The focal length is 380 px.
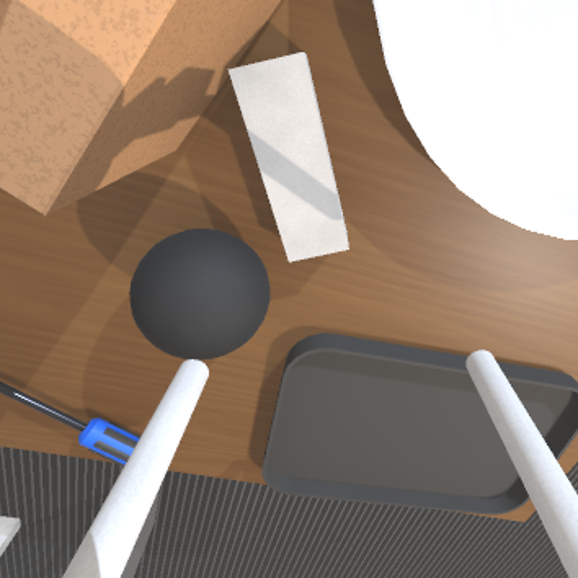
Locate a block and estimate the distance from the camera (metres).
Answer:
[293, 154], 0.160 metres

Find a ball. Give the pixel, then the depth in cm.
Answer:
(200, 294), 15.9 cm

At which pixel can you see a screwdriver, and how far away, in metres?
(93,433), 0.272 metres

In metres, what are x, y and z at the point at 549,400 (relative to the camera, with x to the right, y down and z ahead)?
(0.186, 0.078, 0.242)

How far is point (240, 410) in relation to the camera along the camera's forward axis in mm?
274

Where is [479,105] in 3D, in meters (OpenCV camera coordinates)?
(0.086, -0.082, 0.149)

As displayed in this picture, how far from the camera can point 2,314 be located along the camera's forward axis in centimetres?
24.8

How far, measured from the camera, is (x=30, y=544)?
160.0cm

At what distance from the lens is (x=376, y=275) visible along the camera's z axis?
0.688 feet

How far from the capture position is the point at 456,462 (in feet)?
0.92

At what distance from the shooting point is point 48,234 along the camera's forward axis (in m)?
0.22

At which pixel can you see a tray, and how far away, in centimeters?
(405, 426), 26.6 centimeters

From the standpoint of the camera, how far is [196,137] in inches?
7.19

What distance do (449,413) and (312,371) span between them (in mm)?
104

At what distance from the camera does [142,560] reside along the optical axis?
162.7cm
